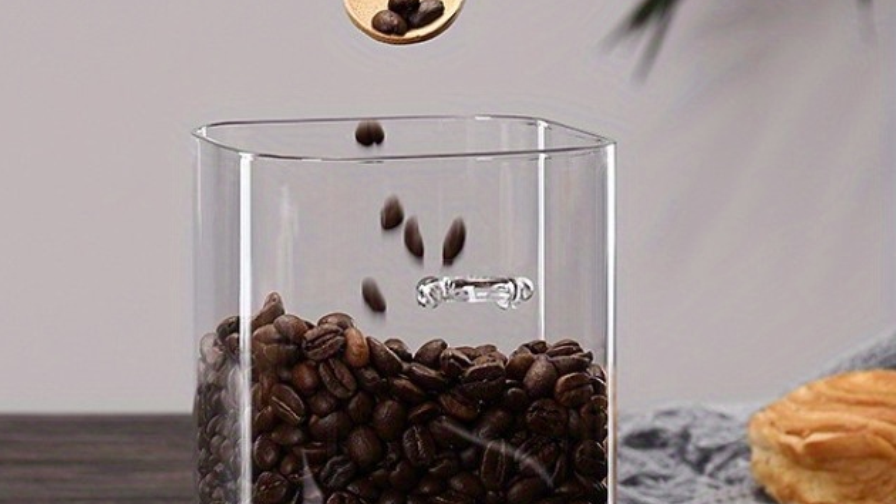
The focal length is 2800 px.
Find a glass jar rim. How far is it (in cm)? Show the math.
Pixel: (414, 120)
Endpoints: (192, 134), (613, 140)
Span in the image = √((613 - 192)² + (140 - 134)²) = 421 px
Actual span ≈ 10.4 cm
Distance from the camera = focal length · actual span / span in the image = 2800 · 10.4 / 421 = 69.2 cm
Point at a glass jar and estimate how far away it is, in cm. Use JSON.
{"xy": [404, 429], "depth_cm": 64.4}
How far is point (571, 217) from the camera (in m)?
0.66
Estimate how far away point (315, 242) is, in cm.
65.3
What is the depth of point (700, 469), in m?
0.91
